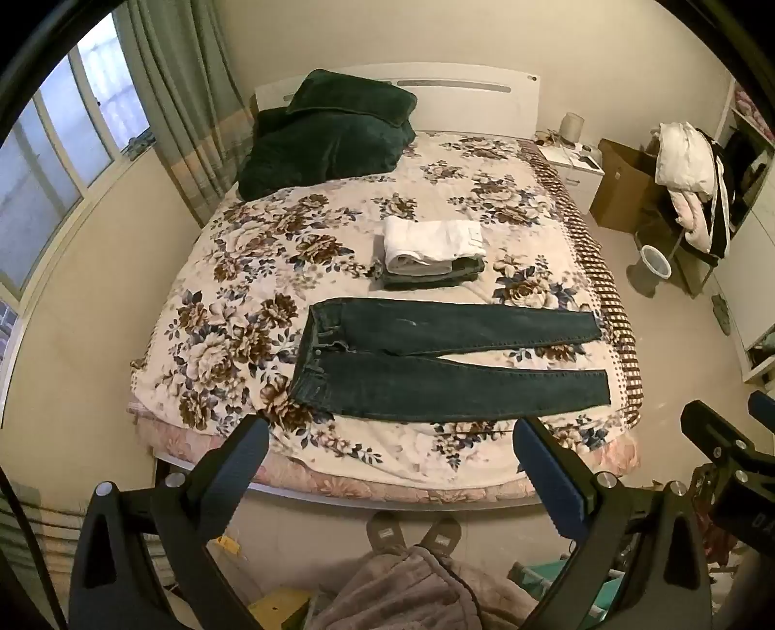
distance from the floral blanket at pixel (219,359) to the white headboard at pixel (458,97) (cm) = 176.2
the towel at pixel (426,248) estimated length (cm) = 28.5
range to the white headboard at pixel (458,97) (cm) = 129.1
